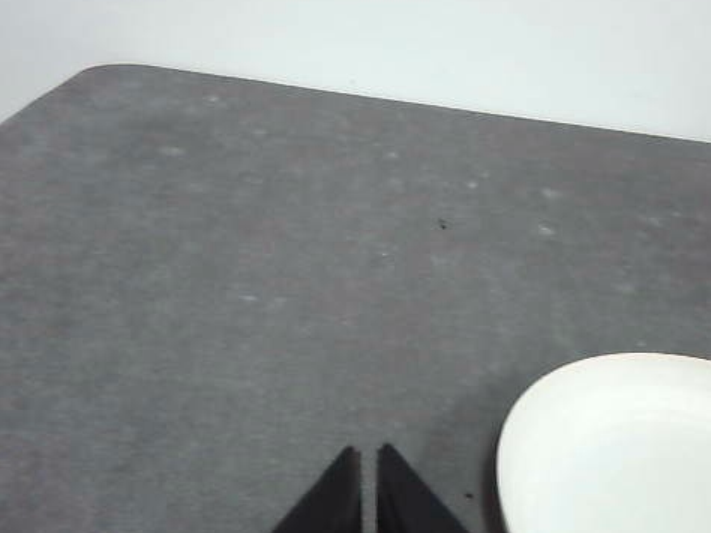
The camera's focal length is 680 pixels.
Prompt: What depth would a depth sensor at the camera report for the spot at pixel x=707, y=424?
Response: In this image, the depth of the spot at pixel x=707, y=424 is roughly 32.8 cm.

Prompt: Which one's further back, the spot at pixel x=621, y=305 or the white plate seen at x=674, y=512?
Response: Of the spot at pixel x=621, y=305 and the white plate seen at x=674, y=512, the more remote from the camera is the spot at pixel x=621, y=305.

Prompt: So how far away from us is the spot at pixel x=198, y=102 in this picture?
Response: The picture puts the spot at pixel x=198, y=102 at a depth of 64.2 cm.

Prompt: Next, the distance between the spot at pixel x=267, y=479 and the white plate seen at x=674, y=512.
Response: The spot at pixel x=267, y=479 and the white plate seen at x=674, y=512 sit about 16.8 cm from each other.

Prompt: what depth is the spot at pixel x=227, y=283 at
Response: The spot at pixel x=227, y=283 appears at a camera distance of 38.4 cm.

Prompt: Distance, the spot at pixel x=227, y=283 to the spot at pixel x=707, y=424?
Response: The segment joining the spot at pixel x=227, y=283 and the spot at pixel x=707, y=424 has a length of 26.0 cm.

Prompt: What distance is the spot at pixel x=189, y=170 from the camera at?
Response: The spot at pixel x=189, y=170 lies at roughly 50.8 cm from the camera.

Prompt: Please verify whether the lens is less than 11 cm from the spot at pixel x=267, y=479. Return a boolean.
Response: false

